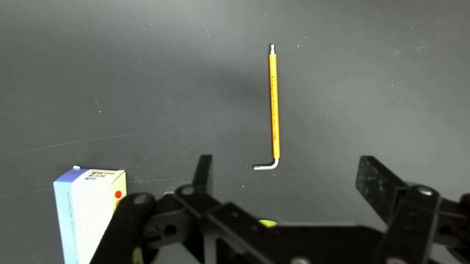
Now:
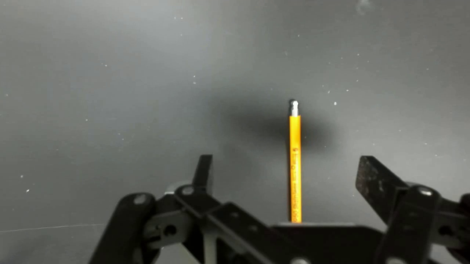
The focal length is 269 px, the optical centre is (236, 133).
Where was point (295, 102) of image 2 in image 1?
[272, 45]
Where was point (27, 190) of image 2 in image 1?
[98, 110]
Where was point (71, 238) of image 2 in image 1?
[127, 143]
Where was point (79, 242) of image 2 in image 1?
[132, 146]
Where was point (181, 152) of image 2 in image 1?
[199, 81]
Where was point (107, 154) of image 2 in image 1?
[150, 84]
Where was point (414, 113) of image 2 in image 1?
[349, 50]
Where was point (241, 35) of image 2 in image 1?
[236, 0]
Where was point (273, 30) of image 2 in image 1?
out of view
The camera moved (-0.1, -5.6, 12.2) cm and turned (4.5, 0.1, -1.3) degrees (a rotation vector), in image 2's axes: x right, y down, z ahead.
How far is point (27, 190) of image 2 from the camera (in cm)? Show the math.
Same point in image 1: (98, 110)
Lens distortion: small
With the camera's turn undone = (98, 110) rotated by (-4.5, -0.1, 1.3) degrees = (98, 128)
Parallax in x = 98 − 27 = 71 px
Pixels from centre = 98 − 236 = -138 px
Depth = (focal length × move right − pixels from centre × move ahead) ÷ parallax = (269 × (-0.1) − (-138) × 12.2) ÷ 71 = (-26.9 − (-1683.6)) ÷ 71 = 1656.7 ÷ 71 = 23.3 cm
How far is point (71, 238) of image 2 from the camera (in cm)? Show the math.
Same point in image 1: (127, 143)
Lens distortion: small
With the camera's turn undone = (127, 143) rotated by (-4.5, -0.1, 1.3) degrees = (125, 162)
Parallax in y = 162 − 238 = -76 px
Pixels from centre = 162 − 133 = 29 px
Depth = (focal length × move down − pixels from centre × move ahead) ÷ parallax = (269 × (-5.6) − 29 × 12.2) ÷ (-76) = (-1506.4 − 353.8) ÷ (-76) = -1860.2 ÷ (-76) = 24.5 cm
